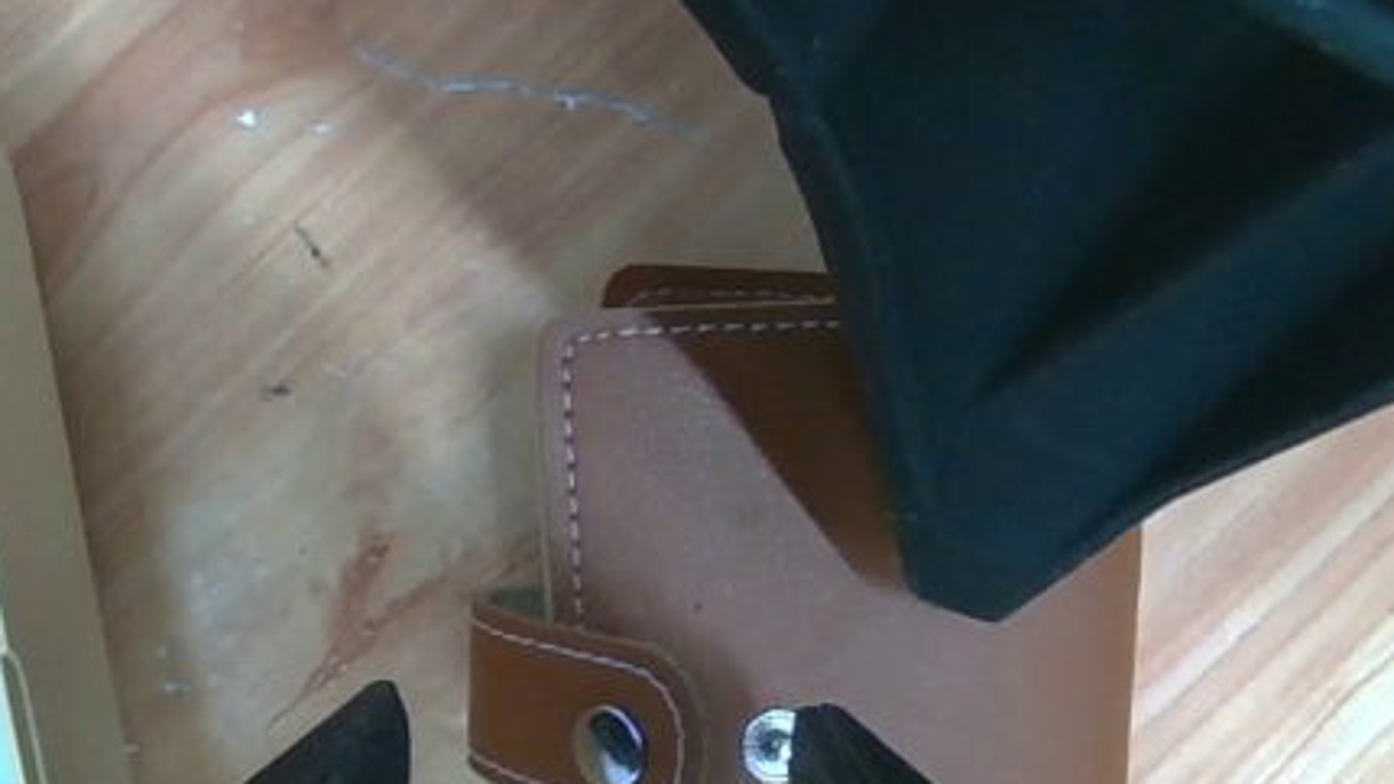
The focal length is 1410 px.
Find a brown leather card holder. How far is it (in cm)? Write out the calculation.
Pixel: (718, 613)
Edge pixels: (471, 713), (1124, 749)
Size in the image = sqrt((1124 - 471)^2 + (749 - 713)^2) = 654 px
True size ≈ 8.2 cm
Distance = focal length * true size / size in the image = 1410 * 8.2 / 654 = 17.7 cm
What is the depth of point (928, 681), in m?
0.168
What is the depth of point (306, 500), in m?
0.181
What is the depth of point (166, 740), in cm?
18.5
